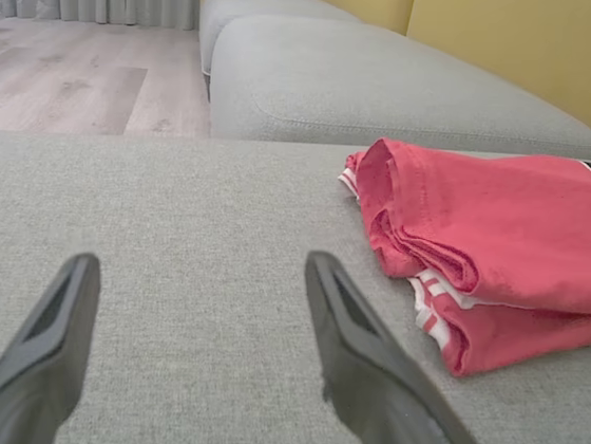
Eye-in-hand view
Q: For this image, determine the depth of point [100, 52]. Give it in feet. A rough figure will do.
A: 8
Q: Going by depth from the camera, is point [27, 281] the nearer one relative to point [13, 87]? Answer yes or no.
A: yes
Q: Range to point [513, 1], in feet? A rough figure will do.
A: 4
Q: What's the depth of point [155, 6] in this frame, in feet? A rough figure will do.
A: 12
Q: Please report the distance between the lens and point [55, 93]. Give it in feet. A rough figure will do.
A: 6
Q: Tell me the distance between point [273, 341] and point [100, 52]. Give it in feet. A rough figure will do.
A: 9
